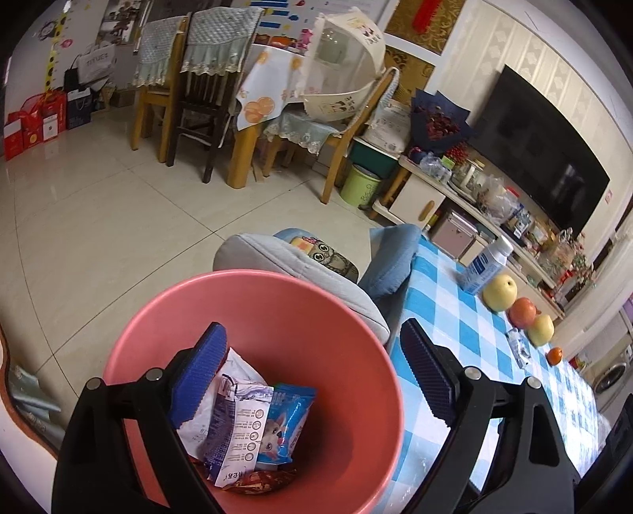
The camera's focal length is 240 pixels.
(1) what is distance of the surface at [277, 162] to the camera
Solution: Maybe 166.0 centimeters.
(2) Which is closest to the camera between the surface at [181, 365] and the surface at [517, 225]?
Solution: The nearer one is the surface at [181, 365].
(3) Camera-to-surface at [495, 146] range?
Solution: Somewhere near 111.7 centimeters.
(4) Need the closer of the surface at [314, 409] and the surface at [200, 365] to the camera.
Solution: The surface at [200, 365] is closest.
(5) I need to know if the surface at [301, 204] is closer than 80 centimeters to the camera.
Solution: No
